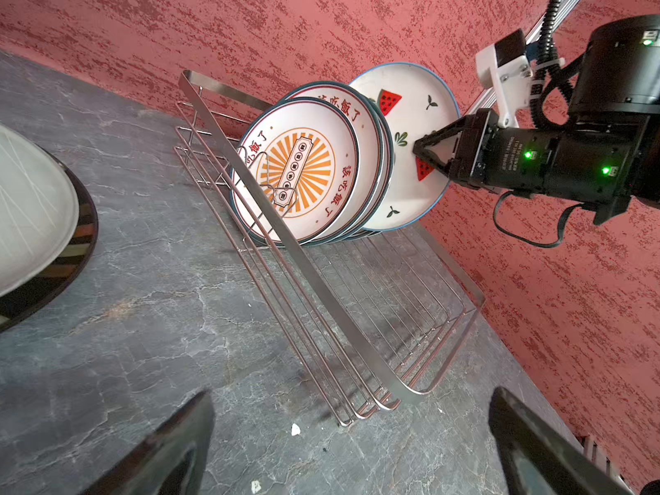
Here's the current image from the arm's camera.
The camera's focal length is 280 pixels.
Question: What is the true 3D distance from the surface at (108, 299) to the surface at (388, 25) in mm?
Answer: 601 mm.

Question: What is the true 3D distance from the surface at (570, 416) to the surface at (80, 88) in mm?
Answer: 1053 mm.

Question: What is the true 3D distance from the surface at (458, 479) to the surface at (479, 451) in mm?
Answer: 70 mm.

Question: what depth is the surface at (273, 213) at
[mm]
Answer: 240 mm.

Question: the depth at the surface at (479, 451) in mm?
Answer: 349 mm.

